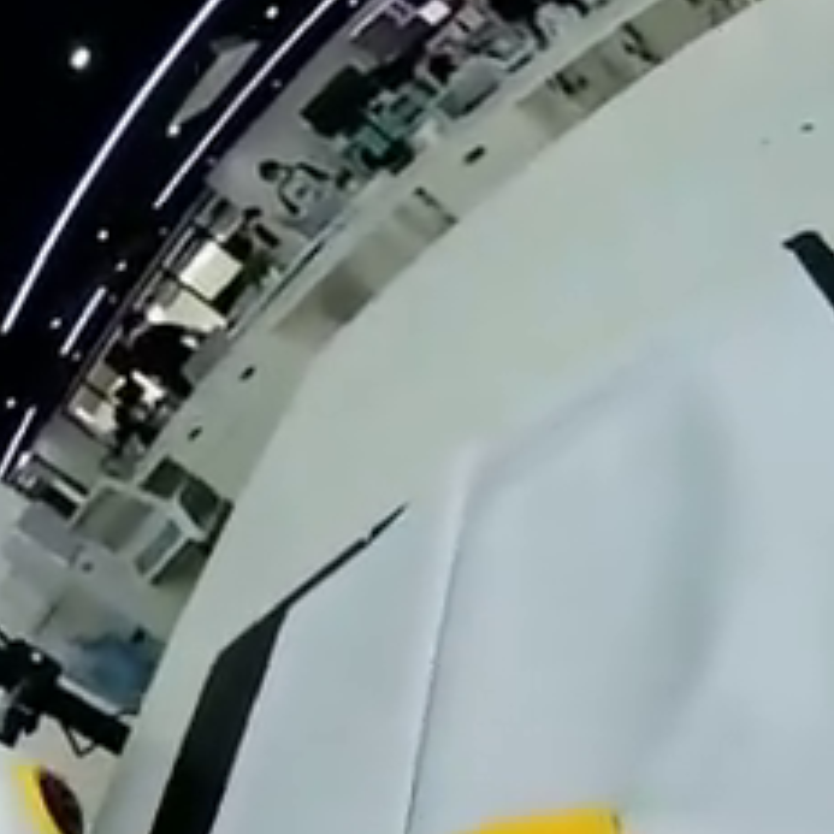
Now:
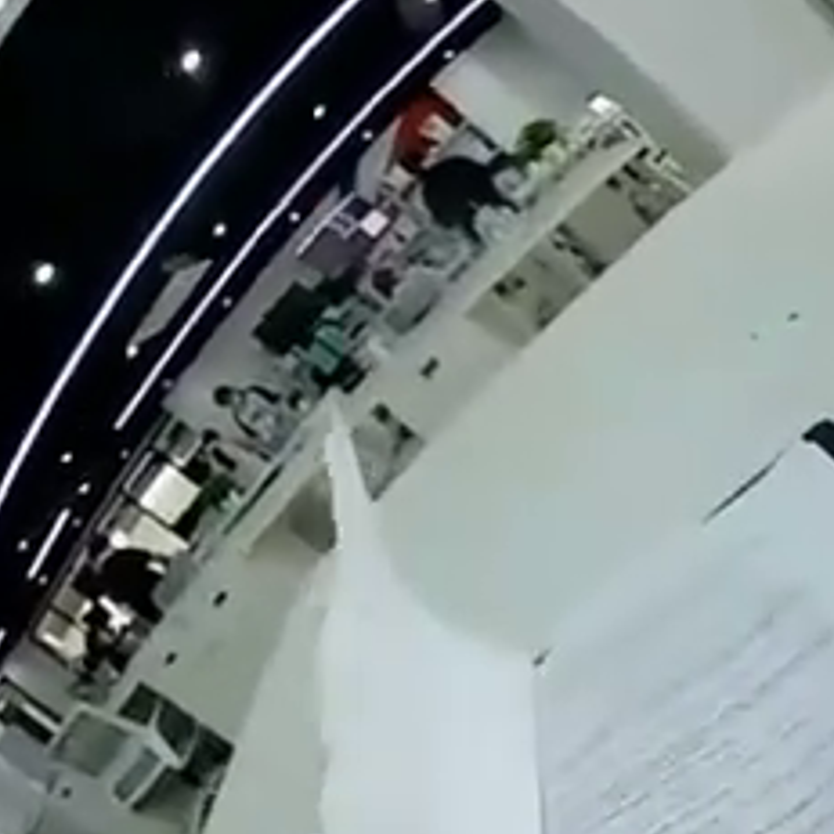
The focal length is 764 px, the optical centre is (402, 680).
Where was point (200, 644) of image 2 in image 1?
[225, 418]
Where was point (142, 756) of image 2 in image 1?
[165, 529]
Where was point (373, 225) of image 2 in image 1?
[434, 14]
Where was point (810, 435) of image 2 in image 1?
[791, 243]
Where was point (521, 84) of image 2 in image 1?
out of view
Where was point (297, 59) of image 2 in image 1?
out of view
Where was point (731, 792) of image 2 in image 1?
[627, 597]
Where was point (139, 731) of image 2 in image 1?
[162, 504]
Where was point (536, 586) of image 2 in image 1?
[512, 373]
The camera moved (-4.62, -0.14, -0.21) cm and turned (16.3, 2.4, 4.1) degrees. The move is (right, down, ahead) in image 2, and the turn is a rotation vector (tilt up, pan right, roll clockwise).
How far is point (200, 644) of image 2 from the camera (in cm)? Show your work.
Match in image 1: (225, 418)
Lens distortion: too large to triangulate
Estimated depth ≈ 279.0 cm
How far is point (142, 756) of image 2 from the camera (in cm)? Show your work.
Match in image 1: (165, 529)
Lens distortion: too large to triangulate
Estimated depth ≈ 316.2 cm
